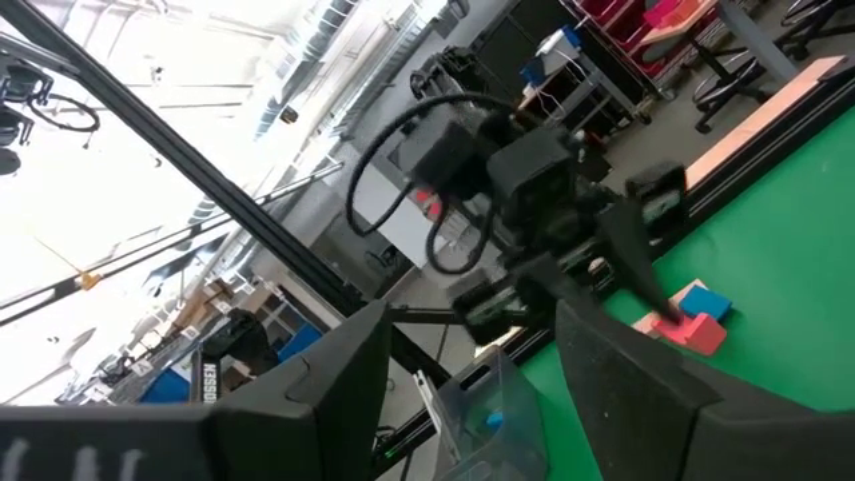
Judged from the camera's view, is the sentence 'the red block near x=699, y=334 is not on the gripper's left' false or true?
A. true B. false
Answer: A
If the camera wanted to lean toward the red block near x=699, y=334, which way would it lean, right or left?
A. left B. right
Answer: B
